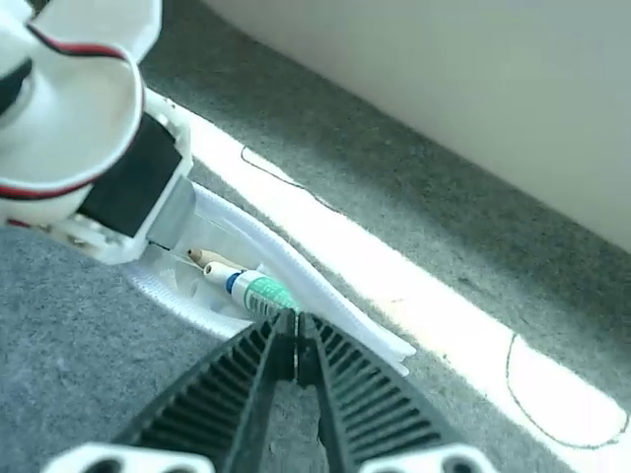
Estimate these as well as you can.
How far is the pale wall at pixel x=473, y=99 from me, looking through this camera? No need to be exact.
17 inches
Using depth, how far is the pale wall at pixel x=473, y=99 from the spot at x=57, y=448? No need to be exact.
17 inches
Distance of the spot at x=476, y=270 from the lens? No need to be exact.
16 inches
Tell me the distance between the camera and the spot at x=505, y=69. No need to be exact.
15 inches
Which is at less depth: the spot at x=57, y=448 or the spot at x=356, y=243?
the spot at x=57, y=448
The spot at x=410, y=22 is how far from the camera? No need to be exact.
17 inches
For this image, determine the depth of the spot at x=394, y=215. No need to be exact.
17 inches
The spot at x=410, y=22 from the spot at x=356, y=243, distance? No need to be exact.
9 inches
